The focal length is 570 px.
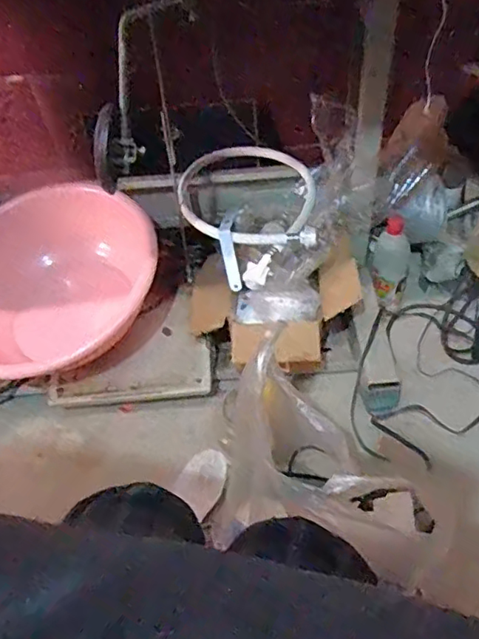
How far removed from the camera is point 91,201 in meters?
1.031

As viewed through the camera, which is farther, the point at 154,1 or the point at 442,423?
the point at 442,423

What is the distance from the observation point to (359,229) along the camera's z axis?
986 millimetres

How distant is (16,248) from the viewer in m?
1.022

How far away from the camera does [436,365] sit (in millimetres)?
1007

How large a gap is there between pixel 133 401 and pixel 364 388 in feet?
1.248

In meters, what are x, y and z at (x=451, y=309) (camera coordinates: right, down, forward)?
(0.399, -0.018, 1.067)

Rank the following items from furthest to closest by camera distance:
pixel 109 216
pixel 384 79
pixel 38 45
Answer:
pixel 109 216 > pixel 38 45 > pixel 384 79

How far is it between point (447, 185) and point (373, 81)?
14.72 inches

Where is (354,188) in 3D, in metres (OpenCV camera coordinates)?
(0.189, -0.213, 0.937)

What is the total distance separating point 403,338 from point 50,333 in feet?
2.093

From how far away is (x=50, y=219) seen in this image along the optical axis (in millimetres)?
1042

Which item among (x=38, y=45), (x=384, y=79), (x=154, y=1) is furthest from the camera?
(x=38, y=45)

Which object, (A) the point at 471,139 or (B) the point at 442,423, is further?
(A) the point at 471,139

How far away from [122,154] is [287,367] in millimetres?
454

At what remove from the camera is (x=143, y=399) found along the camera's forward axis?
0.951m

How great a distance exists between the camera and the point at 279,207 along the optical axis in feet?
3.323

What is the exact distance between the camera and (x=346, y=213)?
37.69 inches

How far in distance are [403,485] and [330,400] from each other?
1.510ft

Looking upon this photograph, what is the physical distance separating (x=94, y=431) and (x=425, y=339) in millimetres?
607

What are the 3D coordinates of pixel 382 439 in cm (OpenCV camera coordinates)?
(22.9, 19.2, 90.3)

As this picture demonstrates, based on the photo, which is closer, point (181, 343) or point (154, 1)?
point (154, 1)

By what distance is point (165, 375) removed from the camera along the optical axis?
959 mm
